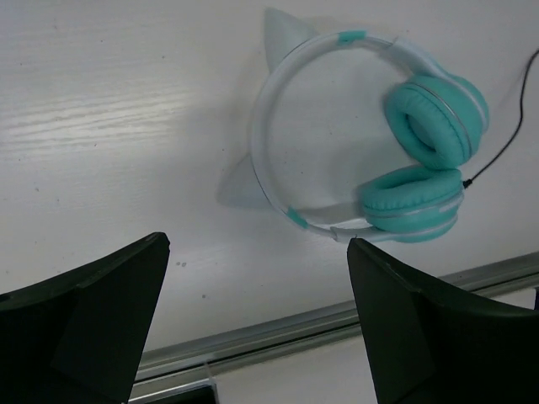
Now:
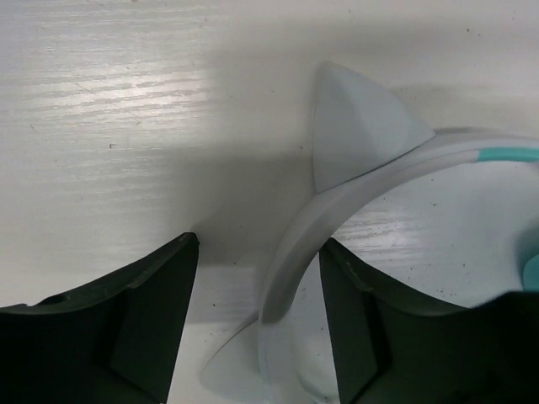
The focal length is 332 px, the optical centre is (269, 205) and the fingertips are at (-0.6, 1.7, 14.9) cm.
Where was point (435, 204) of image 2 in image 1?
[334, 81]
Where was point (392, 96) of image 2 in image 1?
[302, 20]
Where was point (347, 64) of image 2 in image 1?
[279, 8]
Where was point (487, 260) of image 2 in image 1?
[367, 111]
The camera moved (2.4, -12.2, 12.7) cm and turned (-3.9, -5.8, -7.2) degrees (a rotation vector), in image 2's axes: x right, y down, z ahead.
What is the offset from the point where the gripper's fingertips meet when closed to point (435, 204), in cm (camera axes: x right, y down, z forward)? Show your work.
In image 1: (334, 81)
Lens distortion: small
Without the rotation = (334, 81) rotated by (3.9, 5.8, 7.2) degrees = (390, 63)
Shift in y = 63 - 204 = -141 px
Pixels from centre = 63 - 205 = -142 px
Depth = (focal length * move down - pixels from centre * move ahead) / shift = (332 * (-12.2) - (-142) * 12.7) / (-141) = (-4050.4 - (-1803.4)) / (-141) = -2247 / (-141) = 15.9 cm
Right of the camera = (x - centre x) * depth / focal length = (435 - 269) * 15.9 / 332 = 8.0 cm
Down from the camera = (y - centre y) * depth / focal length = (204 - 205) * 15.9 / 332 = 0.0 cm
Offset = (right, down, depth) - fingertips = (8.0, 0.0, 15.9) - (-0.6, 1.7, 14.9) = (8.6, -1.7, 1.0) cm
Would the fingertips close on that exact spot? no
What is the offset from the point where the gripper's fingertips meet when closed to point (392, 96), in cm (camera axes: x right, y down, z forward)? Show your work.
In image 1: (302, 20)
Lens distortion: small
Without the rotation = (302, 20) rotated by (3.9, 5.8, 7.2) degrees = (364, -7)
Shift in y = -7 - 96 = -103 px
Pixels from centre = -7 - 205 = -212 px
Depth = (focal length * move down - pixels from centre * move ahead) / shift = (332 * (-12.2) - (-212) * 12.7) / (-103) = (-4050.4 - (-2692.4)) / (-103) = -1358 / (-103) = 13.2 cm
Right of the camera = (x - centre x) * depth / focal length = (392 - 269) * 13.2 / 332 = 4.9 cm
Down from the camera = (y - centre y) * depth / focal length = (96 - 205) * 13.2 / 332 = -4.3 cm
Offset = (right, down, depth) - fingertips = (4.9, -4.3, 13.2) - (-0.6, 1.7, 14.9) = (5.5, -6.0, -1.7) cm
Would the fingertips close on that exact spot? no
